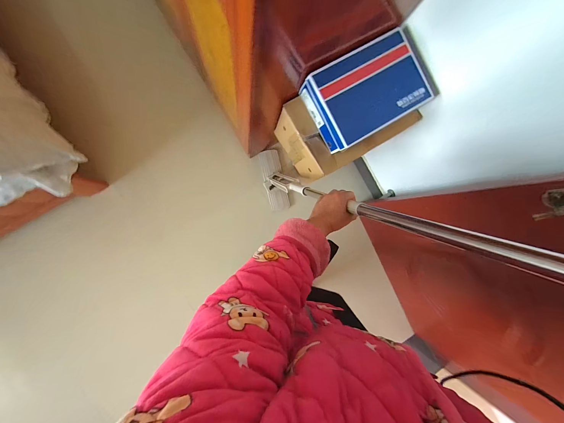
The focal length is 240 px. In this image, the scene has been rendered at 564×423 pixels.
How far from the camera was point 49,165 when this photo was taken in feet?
2.376

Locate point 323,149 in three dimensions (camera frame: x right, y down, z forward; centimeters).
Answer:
(13.7, -20.4, 78.6)

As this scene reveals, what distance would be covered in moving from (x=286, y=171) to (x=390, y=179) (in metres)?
0.526

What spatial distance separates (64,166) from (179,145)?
1468 millimetres

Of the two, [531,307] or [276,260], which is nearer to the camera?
[276,260]

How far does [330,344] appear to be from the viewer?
0.764 feet

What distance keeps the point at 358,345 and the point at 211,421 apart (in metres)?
0.149

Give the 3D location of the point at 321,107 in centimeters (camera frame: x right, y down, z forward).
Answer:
(10.9, -29.0, 66.3)

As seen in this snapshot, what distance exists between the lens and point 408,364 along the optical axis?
0.235 meters

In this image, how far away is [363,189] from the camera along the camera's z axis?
1.337 meters

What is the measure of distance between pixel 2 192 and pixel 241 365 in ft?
3.275

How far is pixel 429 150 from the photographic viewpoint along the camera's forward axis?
94.7cm

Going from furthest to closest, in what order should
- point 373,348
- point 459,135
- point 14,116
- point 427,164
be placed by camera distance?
point 427,164, point 459,135, point 14,116, point 373,348

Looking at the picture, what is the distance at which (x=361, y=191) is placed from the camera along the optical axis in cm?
135.8

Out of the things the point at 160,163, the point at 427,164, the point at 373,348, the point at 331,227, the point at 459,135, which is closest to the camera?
the point at 373,348

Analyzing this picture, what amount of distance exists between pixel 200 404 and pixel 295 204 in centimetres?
112.9

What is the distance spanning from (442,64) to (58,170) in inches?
49.86

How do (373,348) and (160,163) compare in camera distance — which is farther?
(160,163)

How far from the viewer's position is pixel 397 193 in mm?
1175

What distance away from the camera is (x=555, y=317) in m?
0.625

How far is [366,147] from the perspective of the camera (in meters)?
0.778

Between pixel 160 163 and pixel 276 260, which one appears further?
pixel 160 163

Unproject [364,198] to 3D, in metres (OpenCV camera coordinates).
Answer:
(0.472, -0.073, 1.362)
